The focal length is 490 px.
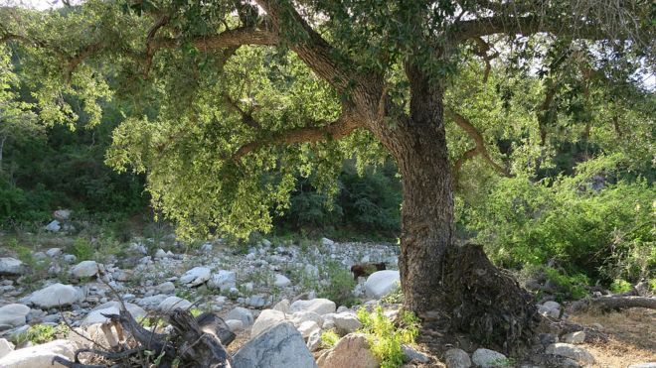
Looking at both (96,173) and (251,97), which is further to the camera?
(96,173)

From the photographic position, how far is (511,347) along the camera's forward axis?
4039mm

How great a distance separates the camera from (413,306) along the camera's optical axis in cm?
453

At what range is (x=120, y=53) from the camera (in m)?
5.13

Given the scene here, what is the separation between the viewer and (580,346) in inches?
165

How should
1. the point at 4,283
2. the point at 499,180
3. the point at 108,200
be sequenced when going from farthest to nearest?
the point at 108,200 > the point at 4,283 > the point at 499,180

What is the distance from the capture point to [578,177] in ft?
28.4

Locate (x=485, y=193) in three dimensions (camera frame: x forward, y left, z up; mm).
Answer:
(8125, -2594, -164)

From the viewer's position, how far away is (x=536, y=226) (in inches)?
302

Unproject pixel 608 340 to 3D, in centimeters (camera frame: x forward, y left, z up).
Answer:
(444, -252, -141)

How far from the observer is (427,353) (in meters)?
4.00

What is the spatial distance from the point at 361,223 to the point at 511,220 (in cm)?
1516

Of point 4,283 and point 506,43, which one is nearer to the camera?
point 506,43

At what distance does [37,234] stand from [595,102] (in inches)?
608

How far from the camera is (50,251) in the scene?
12.8 meters

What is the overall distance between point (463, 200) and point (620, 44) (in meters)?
4.26

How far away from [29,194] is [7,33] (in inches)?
586

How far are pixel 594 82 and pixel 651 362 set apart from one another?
2592 millimetres

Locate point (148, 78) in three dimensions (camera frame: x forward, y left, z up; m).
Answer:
(5.34, 1.94, 1.14)

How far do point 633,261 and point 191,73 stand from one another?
6041 millimetres

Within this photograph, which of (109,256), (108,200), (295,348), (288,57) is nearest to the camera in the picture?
(295,348)

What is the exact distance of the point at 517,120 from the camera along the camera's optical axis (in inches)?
284

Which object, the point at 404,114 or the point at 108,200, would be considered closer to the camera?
the point at 404,114
